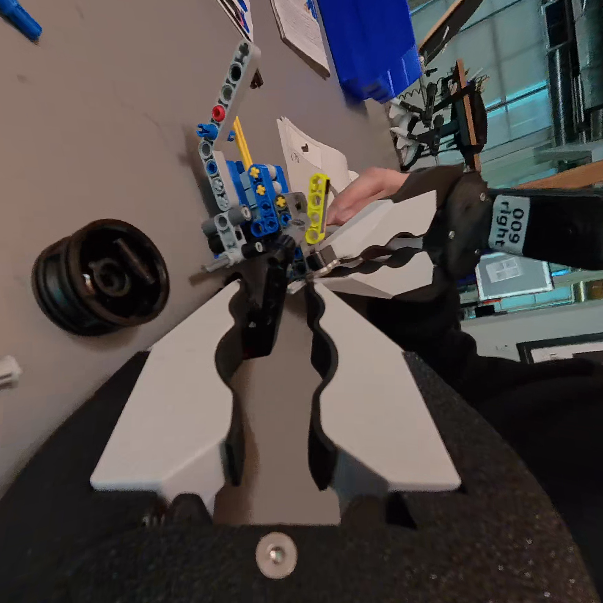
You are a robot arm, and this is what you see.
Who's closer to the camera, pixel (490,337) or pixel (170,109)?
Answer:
pixel (170,109)
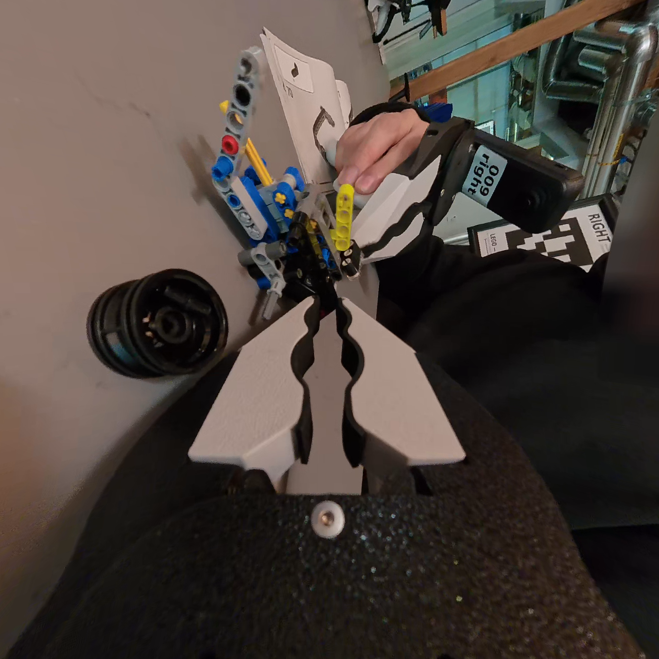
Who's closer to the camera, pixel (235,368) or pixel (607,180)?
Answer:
pixel (235,368)
